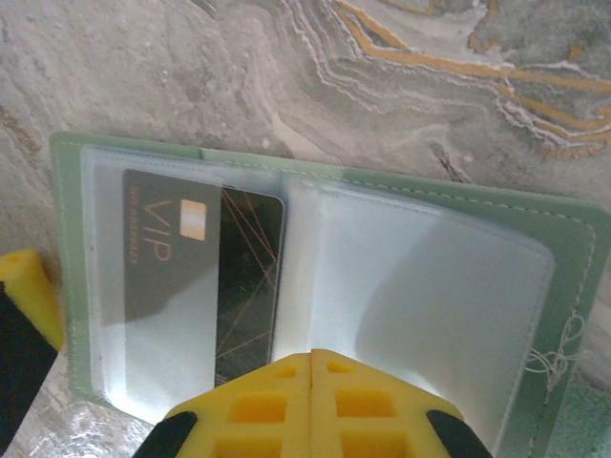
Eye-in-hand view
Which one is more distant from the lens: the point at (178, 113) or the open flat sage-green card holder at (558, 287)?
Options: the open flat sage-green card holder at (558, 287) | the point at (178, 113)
the point at (178, 113)
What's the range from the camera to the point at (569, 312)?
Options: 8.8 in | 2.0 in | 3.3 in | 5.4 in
3.3 in
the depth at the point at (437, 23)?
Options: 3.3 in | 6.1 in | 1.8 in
3.3 in
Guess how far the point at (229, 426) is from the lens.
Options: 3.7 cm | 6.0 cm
6.0 cm
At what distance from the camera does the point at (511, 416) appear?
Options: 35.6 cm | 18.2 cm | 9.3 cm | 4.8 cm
9.3 cm
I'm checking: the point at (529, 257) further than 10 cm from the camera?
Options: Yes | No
No
